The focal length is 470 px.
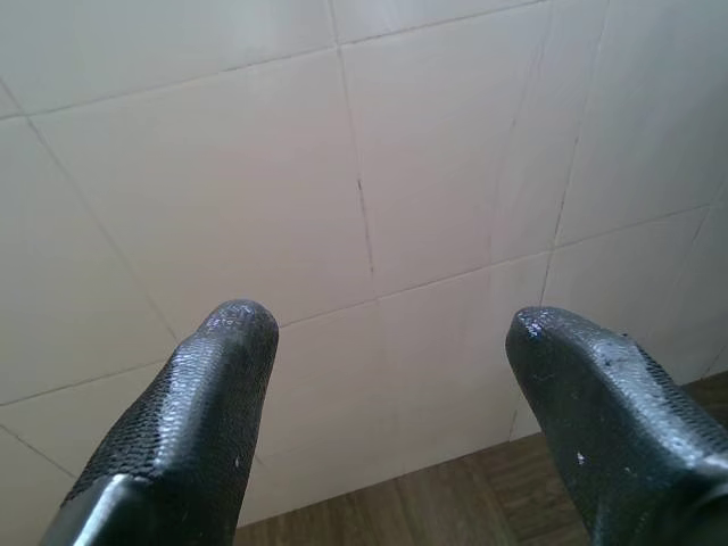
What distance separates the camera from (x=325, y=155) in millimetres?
362

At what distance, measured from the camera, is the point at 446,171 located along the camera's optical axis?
1.320 feet

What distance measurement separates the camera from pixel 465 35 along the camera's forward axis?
0.33 meters

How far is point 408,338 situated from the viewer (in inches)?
21.88

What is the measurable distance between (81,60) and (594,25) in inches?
13.89

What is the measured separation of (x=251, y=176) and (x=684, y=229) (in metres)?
0.51

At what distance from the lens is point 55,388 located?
18.41 inches

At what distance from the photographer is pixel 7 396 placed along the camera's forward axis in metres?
0.46

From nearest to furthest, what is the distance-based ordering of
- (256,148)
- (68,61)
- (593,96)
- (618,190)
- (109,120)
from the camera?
(68,61) < (109,120) < (256,148) < (593,96) < (618,190)

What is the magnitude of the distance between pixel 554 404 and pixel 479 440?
819 mm

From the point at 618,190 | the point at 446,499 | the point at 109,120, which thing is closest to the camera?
the point at 109,120

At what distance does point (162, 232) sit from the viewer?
37.4cm

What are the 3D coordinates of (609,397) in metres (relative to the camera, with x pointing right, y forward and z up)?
(0.035, 0.067, -0.018)

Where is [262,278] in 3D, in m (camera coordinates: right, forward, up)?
(-0.099, 0.434, -0.006)

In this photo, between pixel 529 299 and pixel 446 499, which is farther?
pixel 446 499

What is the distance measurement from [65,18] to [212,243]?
0.599ft

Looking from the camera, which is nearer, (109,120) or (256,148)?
(109,120)

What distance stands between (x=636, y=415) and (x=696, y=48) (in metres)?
0.45

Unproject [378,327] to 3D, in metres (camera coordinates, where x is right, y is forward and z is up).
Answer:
(0.012, 0.526, -0.062)

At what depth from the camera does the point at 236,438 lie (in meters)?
0.07

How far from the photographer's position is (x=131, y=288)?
405 mm

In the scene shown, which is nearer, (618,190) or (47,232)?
(47,232)

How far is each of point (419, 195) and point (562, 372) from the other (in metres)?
0.34
